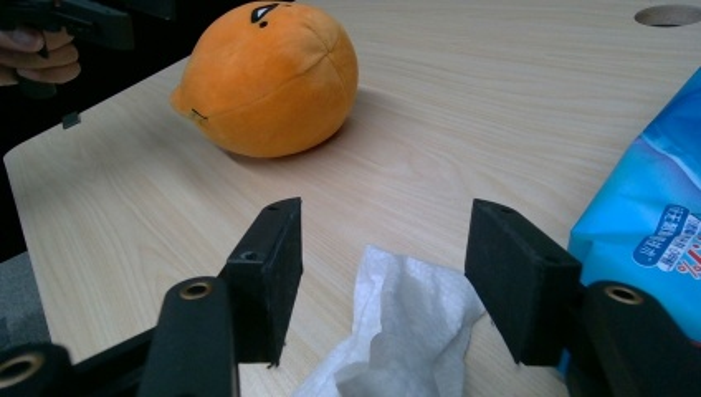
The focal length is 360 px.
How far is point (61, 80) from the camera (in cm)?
30.1
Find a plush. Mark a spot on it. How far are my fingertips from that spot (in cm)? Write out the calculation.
Where the fingertips would meet: pixel (378, 219), depth ~ 11.2 cm
Plush: pixel (267, 90), depth ~ 23.7 cm
Ahead = object depth - fingertip depth = 23.7 - 11.2 = 12.5 cm
Right of the fingertips ~ -6.4 cm
Down from the fingertips ~ -7.8 cm
Straight-line distance = sqrt(ahead**2 + right**2 + down**2) = sqrt(12.5**2 + (-6.4)**2 + (-7.8)**2) = 16.1 cm
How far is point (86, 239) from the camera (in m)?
0.28
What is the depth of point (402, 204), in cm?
23.1
